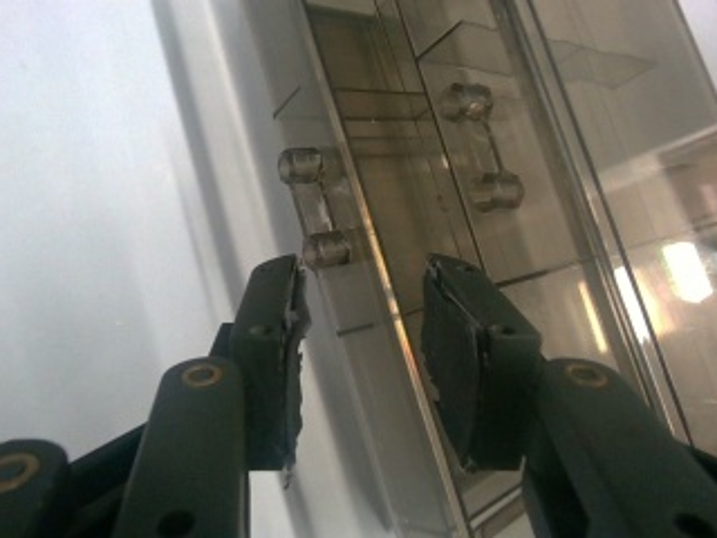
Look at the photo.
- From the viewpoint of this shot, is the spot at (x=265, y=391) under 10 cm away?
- yes
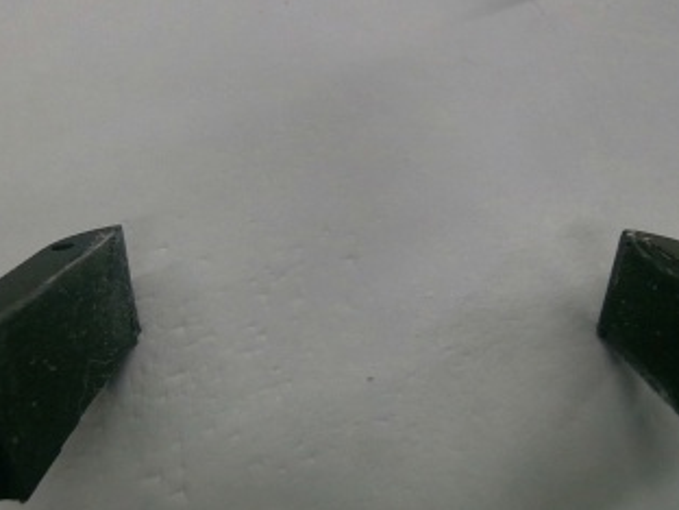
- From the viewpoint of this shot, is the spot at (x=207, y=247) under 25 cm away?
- yes
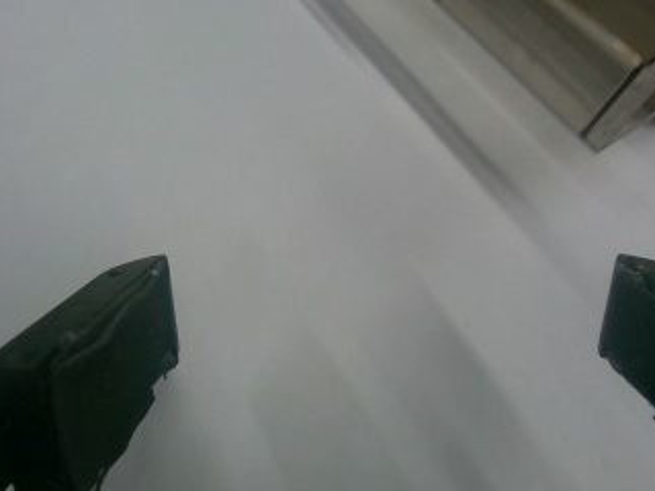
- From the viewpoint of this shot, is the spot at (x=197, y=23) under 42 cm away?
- yes
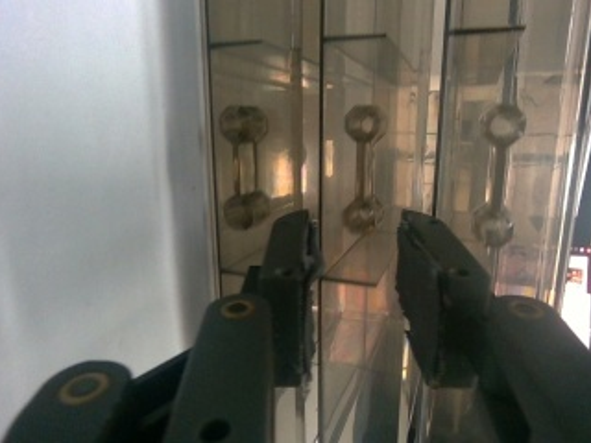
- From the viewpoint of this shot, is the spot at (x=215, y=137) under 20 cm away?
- yes
